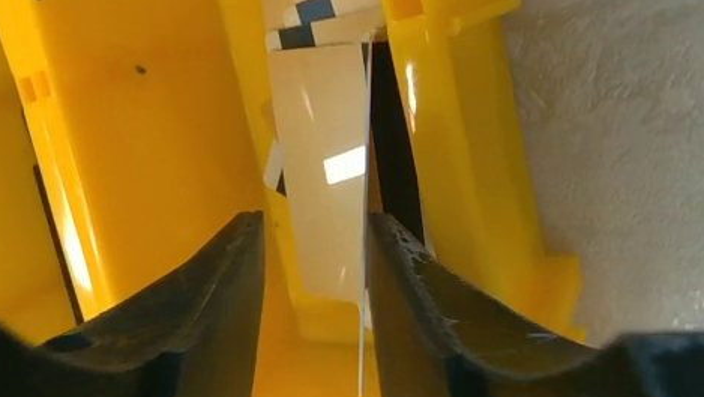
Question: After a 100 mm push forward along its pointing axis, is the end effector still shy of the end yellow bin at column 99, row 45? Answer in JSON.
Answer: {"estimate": false}

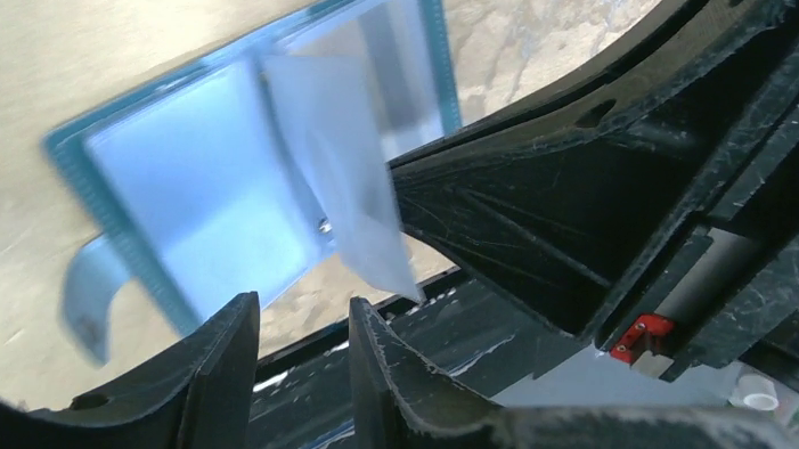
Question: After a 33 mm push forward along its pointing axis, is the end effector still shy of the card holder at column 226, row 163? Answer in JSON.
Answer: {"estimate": true}

